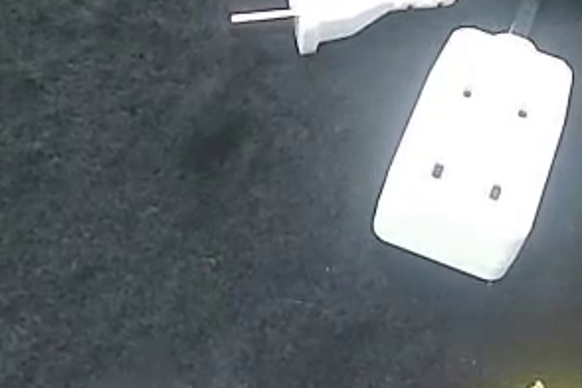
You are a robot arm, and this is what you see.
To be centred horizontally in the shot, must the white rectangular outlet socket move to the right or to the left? left
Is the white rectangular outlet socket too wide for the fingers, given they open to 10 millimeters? yes
